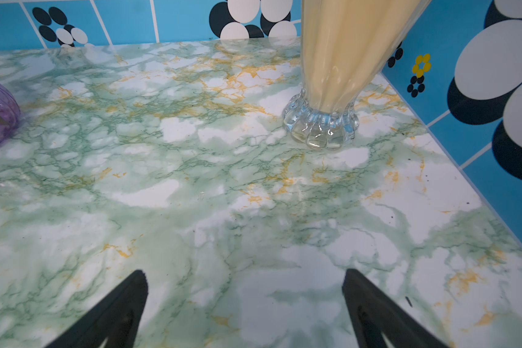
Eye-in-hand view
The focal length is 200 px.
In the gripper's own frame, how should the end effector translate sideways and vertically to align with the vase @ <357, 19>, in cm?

right: 8 centimetres, up: 11 centimetres

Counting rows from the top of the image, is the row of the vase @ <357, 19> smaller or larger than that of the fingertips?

smaller

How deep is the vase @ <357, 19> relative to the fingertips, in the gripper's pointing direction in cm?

11 centimetres

